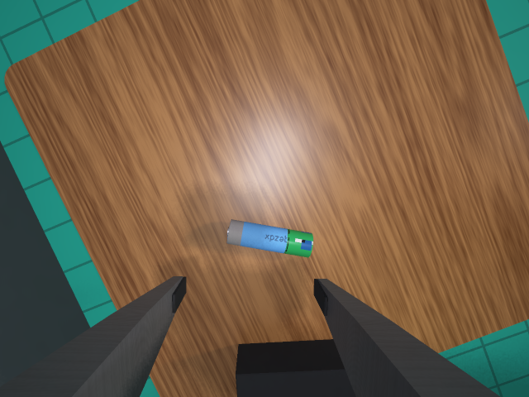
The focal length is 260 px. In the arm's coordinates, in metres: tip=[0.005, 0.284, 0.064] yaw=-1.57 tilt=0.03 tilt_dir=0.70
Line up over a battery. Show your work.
Battery: at (270, 238)
Spot straight below the gripper: (251, 247)
Error right in the image: about 0.015 m
Error up in the image: about 0.010 m
Image right, in the arm's axes = (cos(yaw), sin(yaw)) = (cos(-1.57), sin(-1.57)) = (0.001, -1.000)
Image up, in the arm's axes = (-sin(yaw), cos(yaw)) = (1.000, 0.001)
Move = error right * image right + error up * image up = 0.015 * (0.001, -1.000) + 0.010 * (1.000, 0.001) = (0.010, -0.015) m
Target = tip + move = (0.005, 0.284) + (0.010, -0.015) = (0.015, 0.269) m
Length of the move = sqrt(0.010^2 + (-0.015)^2) = 0.018 m
Already lined up (within 0.02 m)? 0.018 < 0.02, so yes
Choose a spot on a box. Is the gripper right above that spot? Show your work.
Box: at (291, 370)
Spot straight below the gripper: (251, 247)
Error right in the image: about 0.032 m
Error up in the image: about -0.092 m
Image right, in the arm's axes = (cos(yaw), sin(yaw)) = (cos(-1.57), sin(-1.57)) = (0.001, -1.000)
Image up, in the arm's axes = (-sin(yaw), cos(yaw)) = (1.000, 0.001)
Move = error right * image right + error up * image up = 0.032 * (0.001, -1.000) + (-0.092) * (1.000, 0.001) = (-0.092, -0.032) m
Target = tip + move = (0.005, 0.284) + (-0.092, -0.032) = (-0.087, 0.252) m
Length of the move = sqrt((-0.092)^2 + (-0.032)^2) = 0.097 m
Lined up (within 0.02 m)? 0.097 >= 0.02, so no
